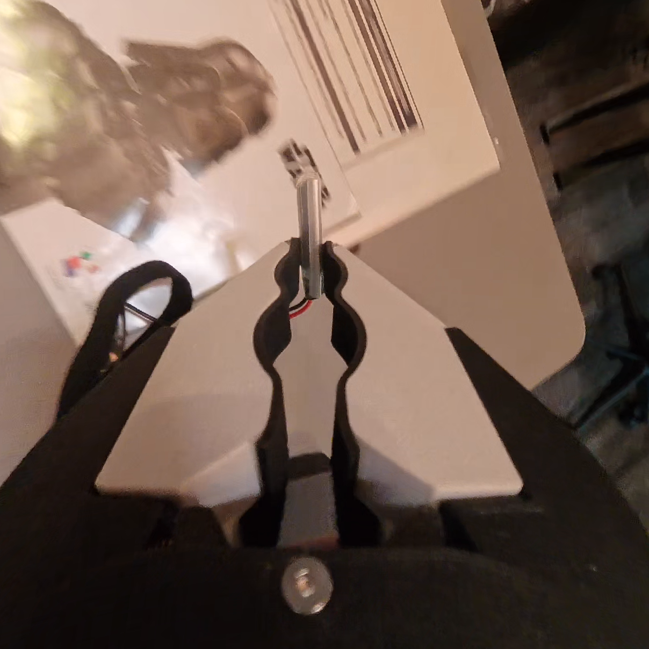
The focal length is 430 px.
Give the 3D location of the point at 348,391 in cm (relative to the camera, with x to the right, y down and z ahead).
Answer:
(0.4, 1.2, 8.1)

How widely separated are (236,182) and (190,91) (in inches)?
2.12

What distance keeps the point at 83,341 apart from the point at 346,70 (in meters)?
0.220

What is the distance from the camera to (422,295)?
29.7 centimetres

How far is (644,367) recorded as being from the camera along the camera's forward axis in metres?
1.588

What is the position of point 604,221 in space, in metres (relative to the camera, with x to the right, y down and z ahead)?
(1.122, -0.429, 1.745)

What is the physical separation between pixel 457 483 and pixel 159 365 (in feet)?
0.186

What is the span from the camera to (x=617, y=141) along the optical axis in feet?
5.595

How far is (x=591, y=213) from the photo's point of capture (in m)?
1.713

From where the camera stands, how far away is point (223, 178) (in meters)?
0.236

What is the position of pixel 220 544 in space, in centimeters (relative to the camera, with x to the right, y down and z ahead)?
(-1.4, 2.8, 5.8)

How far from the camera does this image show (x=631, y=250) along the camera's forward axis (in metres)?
1.818

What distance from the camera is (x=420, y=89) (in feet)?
0.915

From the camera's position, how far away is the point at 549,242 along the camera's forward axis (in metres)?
0.336

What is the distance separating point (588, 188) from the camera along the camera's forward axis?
1693 millimetres
